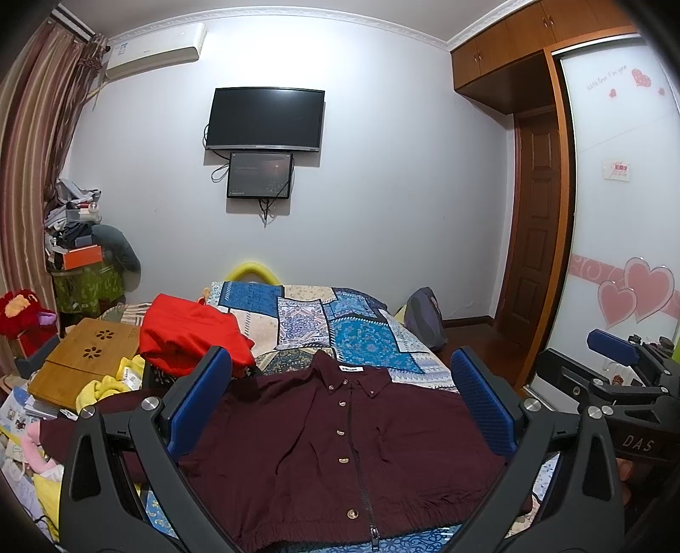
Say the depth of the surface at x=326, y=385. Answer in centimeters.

49.6 centimeters

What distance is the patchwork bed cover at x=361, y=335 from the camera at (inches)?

31.0 inches

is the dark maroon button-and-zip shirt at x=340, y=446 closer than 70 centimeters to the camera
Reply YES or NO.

YES

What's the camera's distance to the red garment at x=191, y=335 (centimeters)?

38.9 centimeters

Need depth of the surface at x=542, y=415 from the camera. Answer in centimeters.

5.7 centimeters

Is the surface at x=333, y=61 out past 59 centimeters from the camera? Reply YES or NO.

YES

